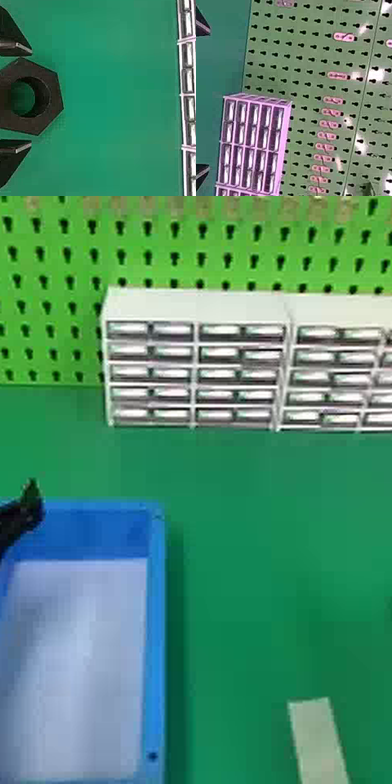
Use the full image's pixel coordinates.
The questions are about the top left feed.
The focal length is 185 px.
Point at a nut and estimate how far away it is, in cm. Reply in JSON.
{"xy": [51, 95], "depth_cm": 23.7}
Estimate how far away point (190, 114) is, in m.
0.56
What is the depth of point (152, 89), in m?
0.48
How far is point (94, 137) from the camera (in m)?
0.35
